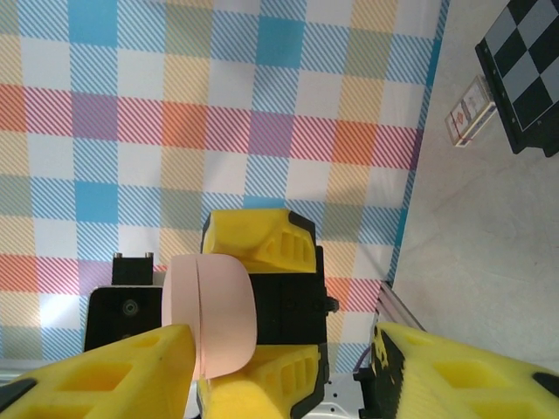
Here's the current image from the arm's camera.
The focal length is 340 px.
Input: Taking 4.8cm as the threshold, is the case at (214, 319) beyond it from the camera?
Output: Yes
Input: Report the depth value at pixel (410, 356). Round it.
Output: Roughly 7cm
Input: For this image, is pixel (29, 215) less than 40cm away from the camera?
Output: No
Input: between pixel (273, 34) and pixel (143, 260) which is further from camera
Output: Pixel (273, 34)
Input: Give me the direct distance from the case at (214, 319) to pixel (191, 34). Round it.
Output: Roughly 68cm
